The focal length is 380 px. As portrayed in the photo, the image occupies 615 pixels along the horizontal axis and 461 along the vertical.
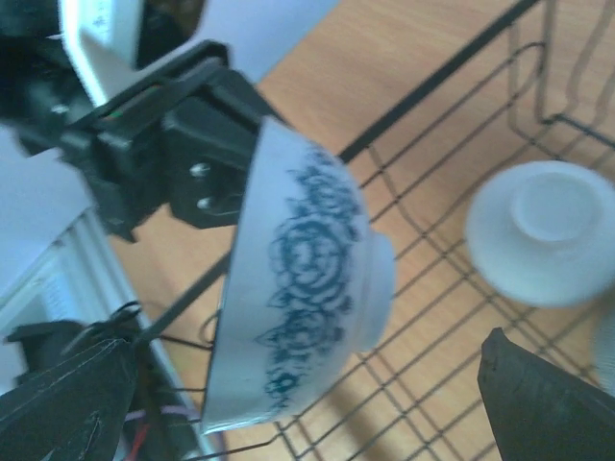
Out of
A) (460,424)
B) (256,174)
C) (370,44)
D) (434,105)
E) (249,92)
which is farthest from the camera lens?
(370,44)

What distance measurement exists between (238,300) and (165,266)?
43.4 centimetres

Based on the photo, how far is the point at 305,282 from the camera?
3.90 inches

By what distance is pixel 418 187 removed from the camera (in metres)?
0.396

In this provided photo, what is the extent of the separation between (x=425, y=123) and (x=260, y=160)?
365 millimetres

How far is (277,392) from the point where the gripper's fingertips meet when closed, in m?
0.019

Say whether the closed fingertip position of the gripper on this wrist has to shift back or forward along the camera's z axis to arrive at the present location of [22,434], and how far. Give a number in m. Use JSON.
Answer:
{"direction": "back", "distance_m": 0.036}

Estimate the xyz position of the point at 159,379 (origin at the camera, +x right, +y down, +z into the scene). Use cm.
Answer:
(-16.2, 17.0, 42.0)

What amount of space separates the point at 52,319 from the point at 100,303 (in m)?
0.095

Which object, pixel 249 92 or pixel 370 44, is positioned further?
pixel 370 44

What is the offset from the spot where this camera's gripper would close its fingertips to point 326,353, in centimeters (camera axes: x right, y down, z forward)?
(0.6, 0.3, 1.4)

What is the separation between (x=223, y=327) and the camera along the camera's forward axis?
94mm

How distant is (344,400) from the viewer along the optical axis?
0.346 meters

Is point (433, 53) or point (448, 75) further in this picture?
point (433, 53)

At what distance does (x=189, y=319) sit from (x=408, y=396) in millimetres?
258

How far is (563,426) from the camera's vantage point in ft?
0.215

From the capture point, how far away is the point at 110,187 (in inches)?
6.15

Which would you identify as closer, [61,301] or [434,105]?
[434,105]

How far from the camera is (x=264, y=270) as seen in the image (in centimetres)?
9.6

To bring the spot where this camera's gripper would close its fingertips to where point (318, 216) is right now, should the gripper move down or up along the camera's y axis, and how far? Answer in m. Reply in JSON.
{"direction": "up", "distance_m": 0.037}

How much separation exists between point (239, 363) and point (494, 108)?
403mm

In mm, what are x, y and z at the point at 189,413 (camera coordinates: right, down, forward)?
(-121, 196, 395)

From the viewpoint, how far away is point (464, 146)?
15.50 inches

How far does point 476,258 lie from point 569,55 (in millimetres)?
256

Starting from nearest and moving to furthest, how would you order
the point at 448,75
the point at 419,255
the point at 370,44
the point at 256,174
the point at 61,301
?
the point at 256,174 < the point at 448,75 < the point at 419,255 < the point at 370,44 < the point at 61,301

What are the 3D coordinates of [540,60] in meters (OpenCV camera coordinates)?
(0.248, -0.177, 0.394)

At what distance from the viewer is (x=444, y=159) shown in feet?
1.293
